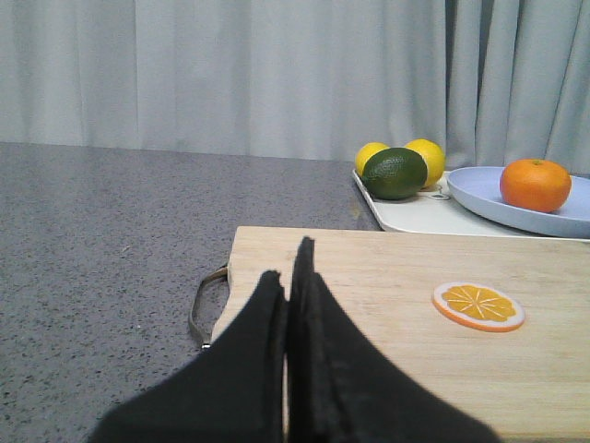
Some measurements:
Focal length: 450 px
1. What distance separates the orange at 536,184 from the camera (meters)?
0.507 m
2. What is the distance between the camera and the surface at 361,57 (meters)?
0.729 m
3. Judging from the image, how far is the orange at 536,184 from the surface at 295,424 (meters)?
0.506 m
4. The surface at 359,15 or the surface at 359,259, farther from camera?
the surface at 359,15
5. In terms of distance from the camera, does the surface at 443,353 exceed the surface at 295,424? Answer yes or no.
yes
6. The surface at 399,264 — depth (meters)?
0.363 m
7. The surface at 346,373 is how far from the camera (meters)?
0.068 m
